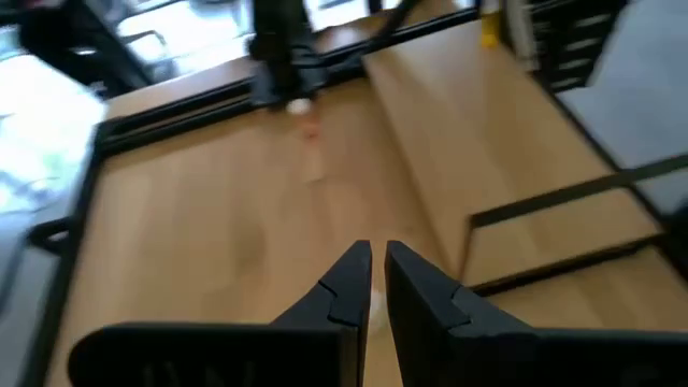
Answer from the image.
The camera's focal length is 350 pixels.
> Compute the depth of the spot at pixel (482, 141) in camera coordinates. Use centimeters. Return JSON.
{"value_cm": 43.2}
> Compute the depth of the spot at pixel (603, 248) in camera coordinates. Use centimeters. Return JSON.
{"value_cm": 33.3}
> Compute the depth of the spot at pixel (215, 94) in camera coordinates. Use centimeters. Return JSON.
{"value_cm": 65.3}
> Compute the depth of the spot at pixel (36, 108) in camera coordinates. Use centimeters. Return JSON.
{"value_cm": 262.5}
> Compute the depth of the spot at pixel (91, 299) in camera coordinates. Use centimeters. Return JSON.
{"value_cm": 47.8}
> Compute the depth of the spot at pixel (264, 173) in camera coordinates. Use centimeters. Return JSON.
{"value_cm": 53.7}
